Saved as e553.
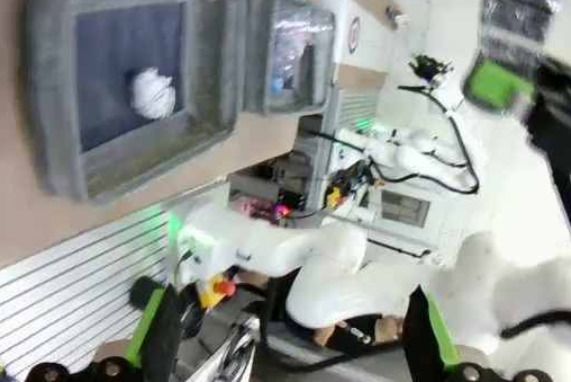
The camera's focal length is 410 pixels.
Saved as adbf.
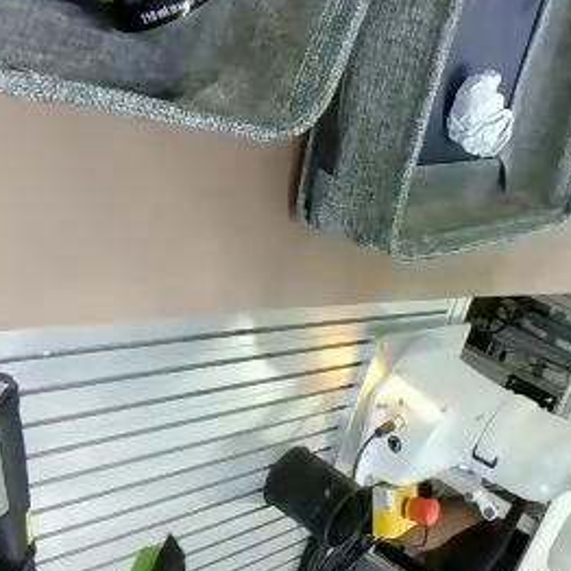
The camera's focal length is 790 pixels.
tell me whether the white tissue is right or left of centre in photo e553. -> left
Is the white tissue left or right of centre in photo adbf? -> right
